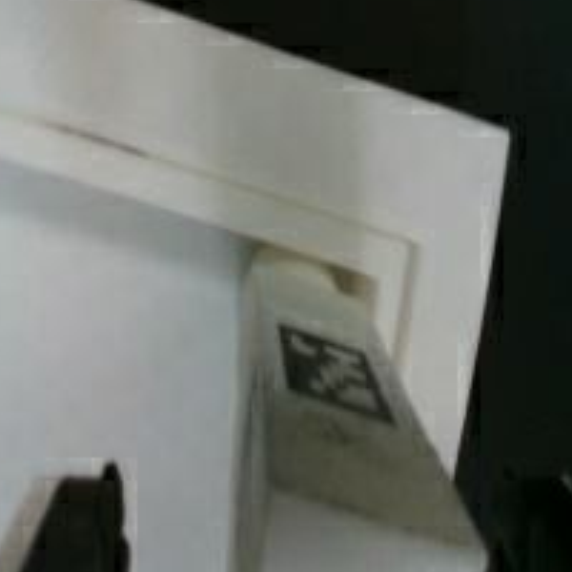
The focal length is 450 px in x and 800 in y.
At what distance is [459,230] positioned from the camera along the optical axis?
0.399 ft

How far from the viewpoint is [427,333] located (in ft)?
0.411

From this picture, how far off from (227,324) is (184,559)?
51 millimetres

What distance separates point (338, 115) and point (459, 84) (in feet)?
0.171

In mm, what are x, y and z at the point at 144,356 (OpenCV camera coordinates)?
(-46, 13, 146)

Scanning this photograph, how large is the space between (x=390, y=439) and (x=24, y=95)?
0.307 ft

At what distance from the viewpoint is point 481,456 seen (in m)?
0.165

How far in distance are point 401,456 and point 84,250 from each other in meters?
0.106

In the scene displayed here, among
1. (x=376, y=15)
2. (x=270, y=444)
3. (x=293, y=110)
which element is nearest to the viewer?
(x=270, y=444)

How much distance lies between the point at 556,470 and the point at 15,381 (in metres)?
0.188

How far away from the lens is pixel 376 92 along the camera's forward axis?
114 mm

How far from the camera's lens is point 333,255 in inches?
4.70

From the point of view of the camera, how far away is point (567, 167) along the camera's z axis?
151mm

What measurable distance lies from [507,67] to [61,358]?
0.494 feet

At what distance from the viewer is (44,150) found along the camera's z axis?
0.355ft

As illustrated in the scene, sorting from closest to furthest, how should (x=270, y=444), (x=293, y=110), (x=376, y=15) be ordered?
(x=270, y=444) → (x=293, y=110) → (x=376, y=15)

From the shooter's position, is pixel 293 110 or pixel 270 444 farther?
pixel 293 110

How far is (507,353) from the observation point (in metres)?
0.160

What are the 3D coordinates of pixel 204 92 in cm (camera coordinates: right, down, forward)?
(-2.0, -2.7, 10.9)

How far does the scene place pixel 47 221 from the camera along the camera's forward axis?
0.136 meters

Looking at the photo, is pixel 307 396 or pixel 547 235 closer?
pixel 307 396

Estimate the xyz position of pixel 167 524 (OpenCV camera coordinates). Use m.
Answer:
(-0.041, 0.046, 0.156)

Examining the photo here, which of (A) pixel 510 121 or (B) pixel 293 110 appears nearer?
(B) pixel 293 110
